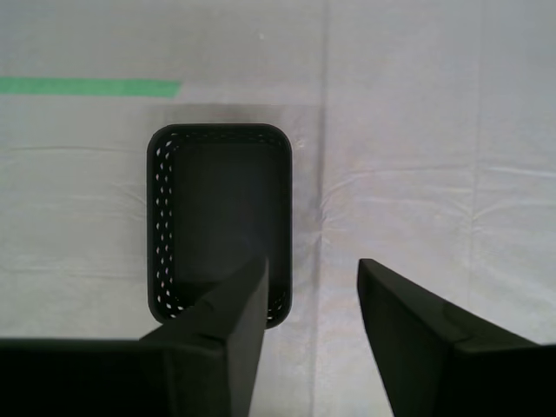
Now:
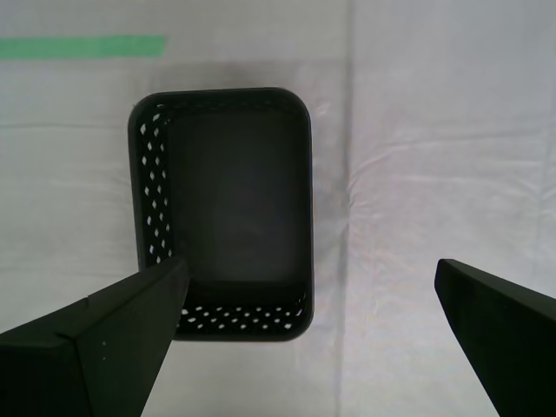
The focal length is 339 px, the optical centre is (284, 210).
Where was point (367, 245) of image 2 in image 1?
[337, 254]
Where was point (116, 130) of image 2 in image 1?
[132, 154]
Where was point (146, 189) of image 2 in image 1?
[157, 201]
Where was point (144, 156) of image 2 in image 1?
[157, 174]
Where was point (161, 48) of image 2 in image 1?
[174, 90]
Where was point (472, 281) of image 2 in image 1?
on the gripper
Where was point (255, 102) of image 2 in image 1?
[249, 135]
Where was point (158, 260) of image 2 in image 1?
[162, 261]
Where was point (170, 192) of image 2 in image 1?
[173, 206]
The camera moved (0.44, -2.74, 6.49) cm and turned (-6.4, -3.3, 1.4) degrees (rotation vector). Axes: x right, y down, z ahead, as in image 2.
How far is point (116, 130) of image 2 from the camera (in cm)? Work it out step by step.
Match in image 1: (132, 154)
Lens distortion: small
With the camera's turn undone = (132, 154) rotated by (6.4, 3.3, -1.4) degrees = (150, 120)
Disparity in x = 150 - 116 = 34 px
Pixels from centre = 150 - 284 = -134 px
Depth = (focal length * move right - pixels from centre * move ahead) / disparity = (339 * 0.44 - (-134) * 6.49) / 34 = (149.16 - (-869.66)) / 34 = 1018.82 / 34 = 30.0 cm
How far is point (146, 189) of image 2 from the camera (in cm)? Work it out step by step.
Match in image 1: (157, 201)
Lens distortion: small
With the camera's turn undone = (157, 201) rotated by (6.4, 3.3, -1.4) degrees = (177, 166)
Disparity in x = 177 - 146 = 31 px
Pixels from centre = 177 - 284 = -107 px
Depth = (focal length * move right - pixels from centre * move ahead) / disparity = (339 * 0.44 - (-107) * 6.49) / 31 = (149.16 - (-694.43)) / 31 = 843.59 / 31 = 27.2 cm
